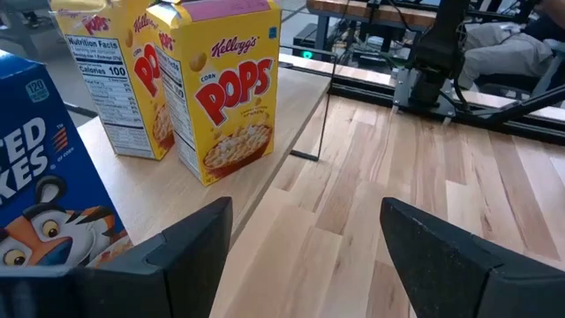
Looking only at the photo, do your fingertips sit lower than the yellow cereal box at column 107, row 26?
Yes.
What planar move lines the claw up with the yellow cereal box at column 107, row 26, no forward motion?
Left 5 inches, up 3 inches.
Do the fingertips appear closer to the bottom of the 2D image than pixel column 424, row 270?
No.
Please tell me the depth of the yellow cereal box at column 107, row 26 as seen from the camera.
7 inches.
